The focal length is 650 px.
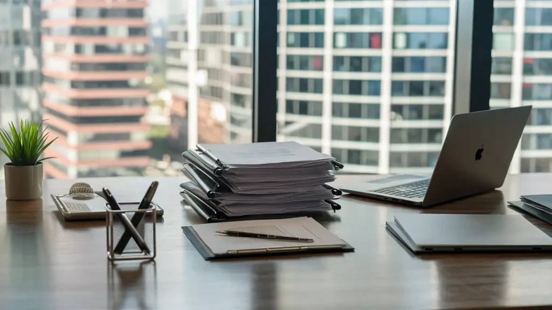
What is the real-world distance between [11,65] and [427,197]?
1660 mm

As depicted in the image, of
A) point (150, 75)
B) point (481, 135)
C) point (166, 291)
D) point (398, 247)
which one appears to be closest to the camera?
point (166, 291)

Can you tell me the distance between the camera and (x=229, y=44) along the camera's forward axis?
8.14ft

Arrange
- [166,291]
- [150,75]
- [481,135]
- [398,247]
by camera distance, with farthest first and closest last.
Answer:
1. [150,75]
2. [481,135]
3. [398,247]
4. [166,291]

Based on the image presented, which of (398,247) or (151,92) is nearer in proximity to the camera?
(398,247)

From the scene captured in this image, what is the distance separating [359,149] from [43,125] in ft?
4.26

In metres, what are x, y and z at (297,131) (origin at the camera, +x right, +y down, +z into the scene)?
(0.09, -0.10, 2.72)

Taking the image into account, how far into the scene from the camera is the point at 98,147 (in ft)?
8.24

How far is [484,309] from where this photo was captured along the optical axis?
2.87ft

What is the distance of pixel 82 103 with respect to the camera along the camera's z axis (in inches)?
96.9

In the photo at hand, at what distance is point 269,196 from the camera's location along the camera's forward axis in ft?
4.47

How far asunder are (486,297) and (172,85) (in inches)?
71.7

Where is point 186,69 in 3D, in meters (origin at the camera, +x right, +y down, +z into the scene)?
(-0.35, -0.33, 2.51)

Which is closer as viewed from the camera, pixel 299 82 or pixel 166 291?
pixel 166 291

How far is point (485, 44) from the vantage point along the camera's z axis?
230 centimetres

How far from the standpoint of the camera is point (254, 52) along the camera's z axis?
219 cm

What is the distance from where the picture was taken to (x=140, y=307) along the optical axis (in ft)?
2.83

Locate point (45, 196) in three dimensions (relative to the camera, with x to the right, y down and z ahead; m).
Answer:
(-0.55, 0.10, 1.55)

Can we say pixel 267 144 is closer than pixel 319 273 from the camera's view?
No

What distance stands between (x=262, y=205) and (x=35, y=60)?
144 cm

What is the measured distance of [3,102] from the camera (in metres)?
2.40

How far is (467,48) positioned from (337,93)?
622 mm

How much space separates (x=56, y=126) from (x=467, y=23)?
1.57 m
